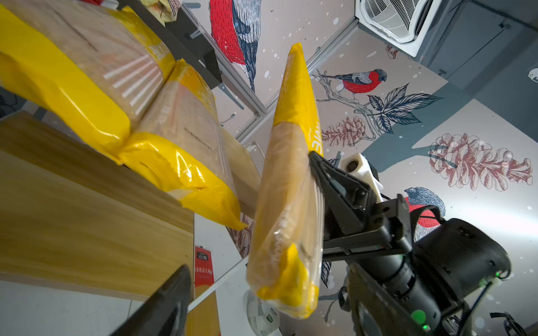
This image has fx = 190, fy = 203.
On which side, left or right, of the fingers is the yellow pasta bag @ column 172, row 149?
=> Left
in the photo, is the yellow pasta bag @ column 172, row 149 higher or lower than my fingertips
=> Higher
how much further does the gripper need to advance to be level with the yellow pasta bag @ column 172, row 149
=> About 42 mm
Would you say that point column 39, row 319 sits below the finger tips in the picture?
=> Yes
